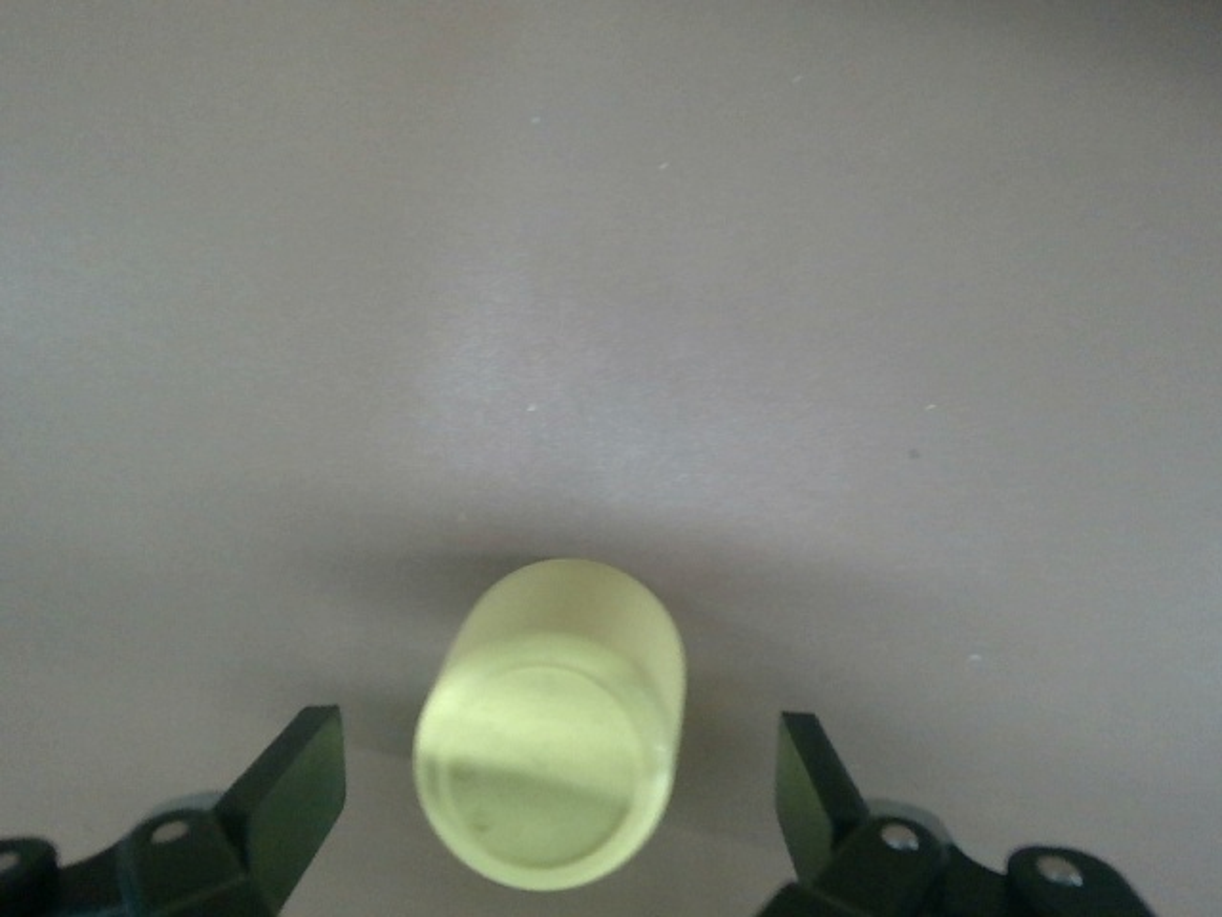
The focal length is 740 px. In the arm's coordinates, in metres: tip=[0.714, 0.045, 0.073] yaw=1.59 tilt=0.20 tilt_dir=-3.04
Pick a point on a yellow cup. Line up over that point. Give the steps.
Yellow cup: pixel (554, 707)
Spot straight below the gripper: (567, 730)
Offset right in the picture ≈ -0.002 m
Offset up in the picture ≈ 0.009 m
Picture right, in the arm's axes = (cos(yaw), sin(yaw)) = (cos(1.59), sin(1.59)) = (-0.019, 1.000)
Picture up, in the arm's axes = (-sin(yaw), cos(yaw)) = (-1.000, -0.019)
Move = offset right * picture right + offset up * picture up = -0.002 * (-0.019, 1.000) + 0.009 * (-1.000, -0.019) = (-0.009, -0.002) m
Goal = tip + move = (0.714, 0.045) + (-0.009, -0.002) = (0.705, 0.043) m
Distance to move = sqrt((-0.009)^2 + (-0.002)^2) = 0.009 m
Already lined up (within 0.02 m)? 0.009 < 0.02, so yes
